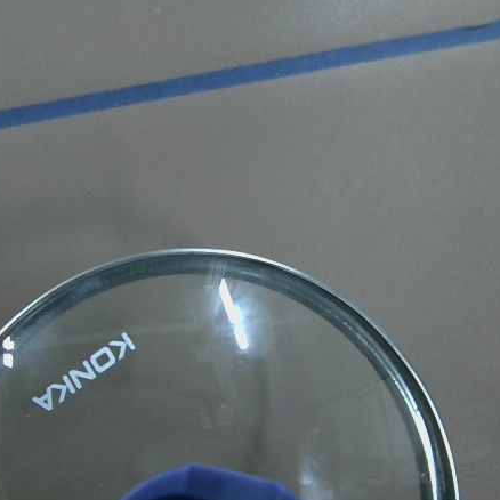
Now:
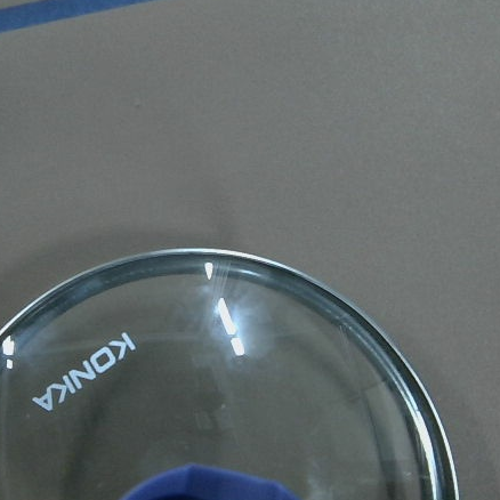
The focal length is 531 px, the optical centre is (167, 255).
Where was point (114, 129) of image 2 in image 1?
[71, 209]
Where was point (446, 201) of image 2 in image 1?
[319, 266]
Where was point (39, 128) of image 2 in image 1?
[12, 207]
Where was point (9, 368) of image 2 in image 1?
moved
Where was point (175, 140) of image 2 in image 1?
[117, 218]
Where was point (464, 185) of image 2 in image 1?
[332, 254]
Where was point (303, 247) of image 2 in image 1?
hidden
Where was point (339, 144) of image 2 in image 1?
[240, 222]
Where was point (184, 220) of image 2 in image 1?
hidden
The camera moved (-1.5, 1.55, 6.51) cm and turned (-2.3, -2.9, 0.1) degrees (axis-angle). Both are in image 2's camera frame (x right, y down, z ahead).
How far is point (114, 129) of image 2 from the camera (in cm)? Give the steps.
Same point in image 1: (71, 209)
Lens distortion: small
With the camera's turn undone = (71, 209) rotated by (2.3, 2.9, -0.1) degrees = (98, 188)
Disparity in y = 188 - 129 = 59 px
Pixels from centre = 188 - 255 = -67 px
Depth = (focal length * move down - pixels from centre * move ahead) / disparity = (531 * 1.55 - (-67) * 6.51) / 59 = (823.05 - (-436.17)) / 59 = 1259.22 / 59 = 21.3 cm
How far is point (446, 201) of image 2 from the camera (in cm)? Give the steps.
Same point in image 1: (319, 266)
Lens distortion: small
With the camera's turn undone = (319, 266) rotated by (2.3, 2.9, -0.1) degrees = (349, 244)
Disparity in x = 349 - 446 = -97 px
Pixels from centre = 349 - 167 = 182 px
Depth = (focal length * move right - pixels from centre * move ahead) / disparity = (531 * (-1.5) - 182 * 6.51) / (-97) = (-796.5 - 1184.82) / (-97) = -1981.32 / (-97) = 20.4 cm
